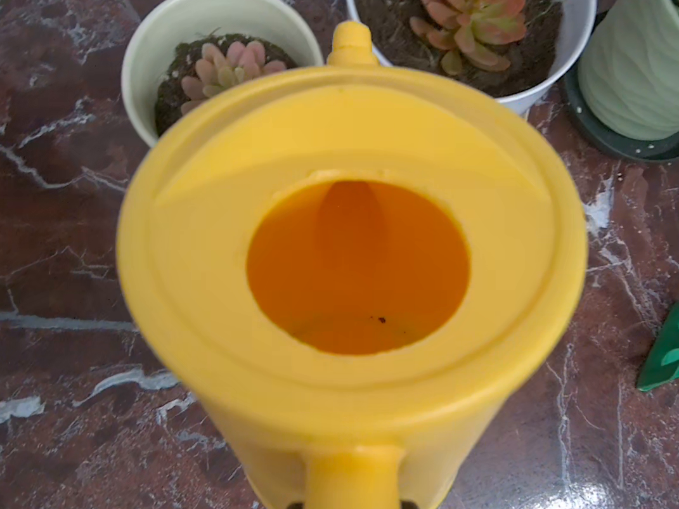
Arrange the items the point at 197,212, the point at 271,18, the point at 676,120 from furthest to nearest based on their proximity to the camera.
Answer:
the point at 676,120 → the point at 271,18 → the point at 197,212

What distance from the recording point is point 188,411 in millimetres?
279

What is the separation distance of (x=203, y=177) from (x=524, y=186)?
0.211 feet

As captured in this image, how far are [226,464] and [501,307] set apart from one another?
254 mm

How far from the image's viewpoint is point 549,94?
35.4 cm

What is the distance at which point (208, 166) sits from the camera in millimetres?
88

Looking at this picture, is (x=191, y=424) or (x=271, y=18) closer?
(x=271, y=18)

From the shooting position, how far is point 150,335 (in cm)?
6.9

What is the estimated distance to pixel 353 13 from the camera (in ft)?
0.719

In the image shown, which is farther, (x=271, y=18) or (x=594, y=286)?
(x=594, y=286)

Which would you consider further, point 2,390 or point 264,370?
point 2,390

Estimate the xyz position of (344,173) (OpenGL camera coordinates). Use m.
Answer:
(0.001, 0.016, -0.091)

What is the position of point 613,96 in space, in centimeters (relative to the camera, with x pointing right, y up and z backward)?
(20.3, 10.9, -31.7)

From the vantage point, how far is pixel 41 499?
0.262 metres

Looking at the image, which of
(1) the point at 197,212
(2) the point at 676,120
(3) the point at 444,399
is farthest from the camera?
(2) the point at 676,120

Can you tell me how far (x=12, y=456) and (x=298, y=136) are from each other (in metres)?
0.301

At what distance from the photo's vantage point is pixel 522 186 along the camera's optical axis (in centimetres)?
8.6

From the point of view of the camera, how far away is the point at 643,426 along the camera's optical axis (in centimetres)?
29.0

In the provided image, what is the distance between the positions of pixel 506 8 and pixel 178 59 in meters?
0.186

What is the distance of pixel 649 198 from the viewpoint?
335mm

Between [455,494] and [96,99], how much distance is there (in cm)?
37.0

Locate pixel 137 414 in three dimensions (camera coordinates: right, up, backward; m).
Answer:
(-0.132, -0.099, -0.277)

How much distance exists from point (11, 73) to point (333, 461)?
1.302 feet
